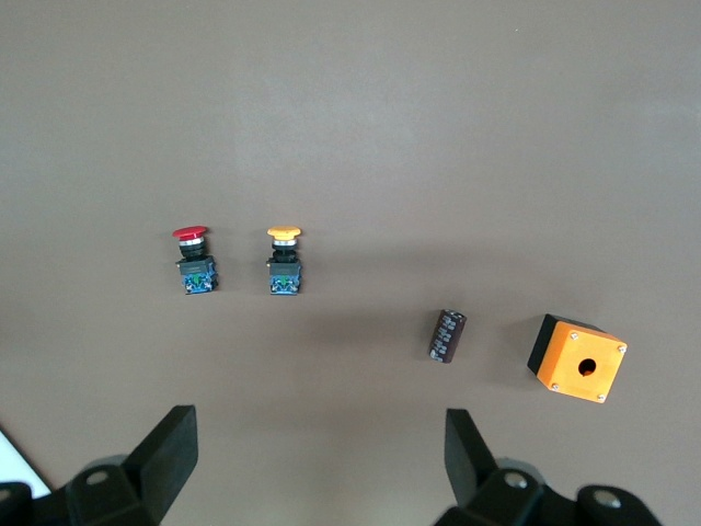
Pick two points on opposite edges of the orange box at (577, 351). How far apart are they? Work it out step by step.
Physical span ~ 8.4 cm
Edges: (562, 393), (587, 326)
Apparent span = sqrt((587 - 562)**2 + (393 - 326)**2) = 72 px
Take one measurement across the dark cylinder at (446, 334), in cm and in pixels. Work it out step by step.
Physical span ~ 6.6 cm
Edges: (437, 361), (455, 311)
Apparent span = sqrt((455 - 437)**2 + (361 - 311)**2) = 53 px
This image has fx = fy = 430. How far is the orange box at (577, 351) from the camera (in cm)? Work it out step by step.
Distance from the camera = focal length * physical span / apparent span = 430 * 8.4 / 72 = 50.2 cm
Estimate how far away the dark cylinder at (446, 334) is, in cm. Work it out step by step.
Distance from the camera = focal length * physical span / apparent span = 430 * 6.6 / 53 = 53.5 cm
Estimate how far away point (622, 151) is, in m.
0.501
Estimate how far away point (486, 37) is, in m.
0.476
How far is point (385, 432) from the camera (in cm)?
57.4
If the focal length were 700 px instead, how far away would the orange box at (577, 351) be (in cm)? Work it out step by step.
Distance from the camera = focal length * physical span / apparent span = 700 * 8.4 / 72 = 81.7 cm
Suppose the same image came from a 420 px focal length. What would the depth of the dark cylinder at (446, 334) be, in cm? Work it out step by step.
Distance from the camera = focal length * physical span / apparent span = 420 * 6.6 / 53 = 52.3 cm
